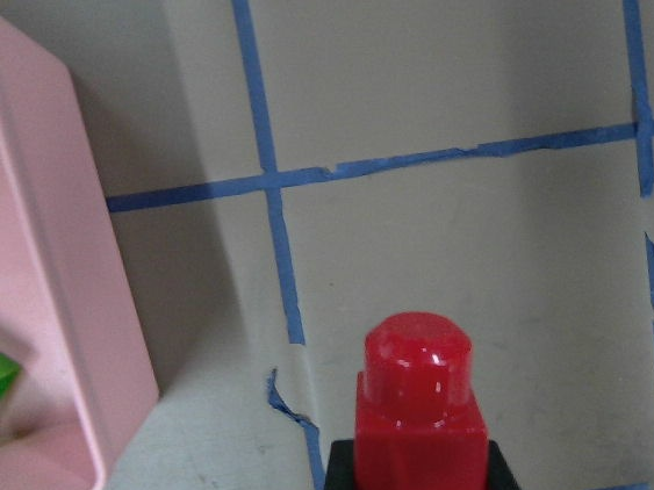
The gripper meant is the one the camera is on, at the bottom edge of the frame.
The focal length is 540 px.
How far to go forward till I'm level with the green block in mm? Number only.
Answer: 172
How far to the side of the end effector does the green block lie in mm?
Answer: left: 239
